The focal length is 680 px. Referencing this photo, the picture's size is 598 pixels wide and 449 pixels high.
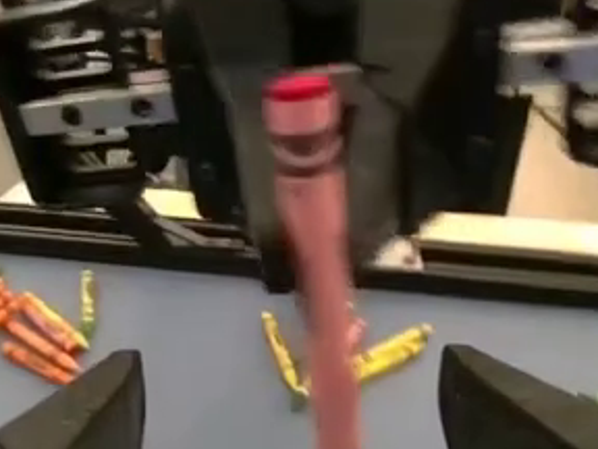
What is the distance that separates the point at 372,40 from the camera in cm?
14.8

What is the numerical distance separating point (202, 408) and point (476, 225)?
1.287ft

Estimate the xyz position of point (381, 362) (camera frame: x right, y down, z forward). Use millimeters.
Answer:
(55, 95, 464)

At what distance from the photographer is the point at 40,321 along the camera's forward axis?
47.1cm

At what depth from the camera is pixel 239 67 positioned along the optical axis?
0.15 metres

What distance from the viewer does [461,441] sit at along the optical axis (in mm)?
98

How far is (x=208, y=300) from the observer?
0.54m

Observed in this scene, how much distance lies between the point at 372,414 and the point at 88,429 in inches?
14.52

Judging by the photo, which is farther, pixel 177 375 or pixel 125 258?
pixel 125 258

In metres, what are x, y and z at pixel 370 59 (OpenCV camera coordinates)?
(0.014, -0.034, 0.147)

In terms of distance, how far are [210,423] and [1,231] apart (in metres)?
0.31

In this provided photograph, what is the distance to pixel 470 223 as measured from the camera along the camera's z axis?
710mm

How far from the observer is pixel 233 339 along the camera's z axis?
49.1 centimetres

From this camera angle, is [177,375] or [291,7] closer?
[291,7]

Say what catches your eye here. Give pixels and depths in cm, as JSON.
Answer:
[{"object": "red crayon", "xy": [316, 298], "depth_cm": 10.3}]

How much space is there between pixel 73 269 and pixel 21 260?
0.05 m

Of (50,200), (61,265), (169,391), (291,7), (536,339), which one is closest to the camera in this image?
(291,7)

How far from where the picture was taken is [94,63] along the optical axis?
0.18 m
